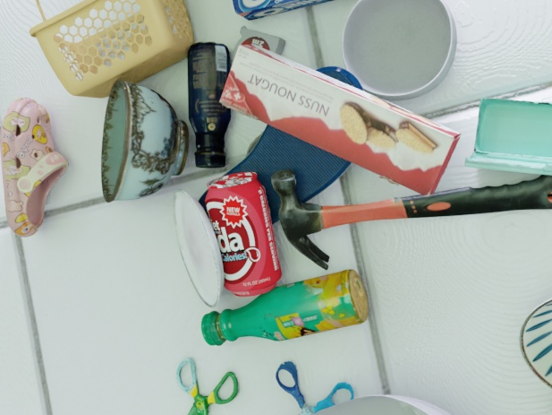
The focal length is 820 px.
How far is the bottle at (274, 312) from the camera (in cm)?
102.8
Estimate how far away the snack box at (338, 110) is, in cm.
93.2
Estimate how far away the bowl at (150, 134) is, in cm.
107.1
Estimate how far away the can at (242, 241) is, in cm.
101.0
